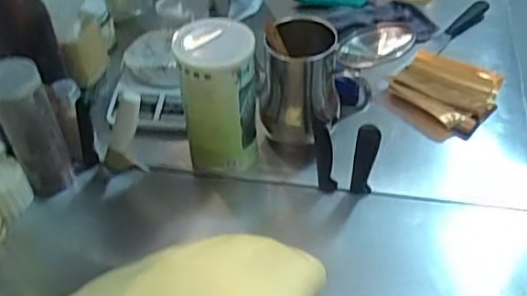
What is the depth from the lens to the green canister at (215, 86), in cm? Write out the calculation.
Opposite edges: (213, 17), (220, 173)
Actual span parallel to the image plane ≈ 21.9 cm
Apparent span = sqrt((220 - 213)^2 + (173 - 17)^2) = 156 px
Focal length ≈ 570 px
Distance = focal length * actual span / apparent span = 570 * 21.9 / 156 = 80.0 cm
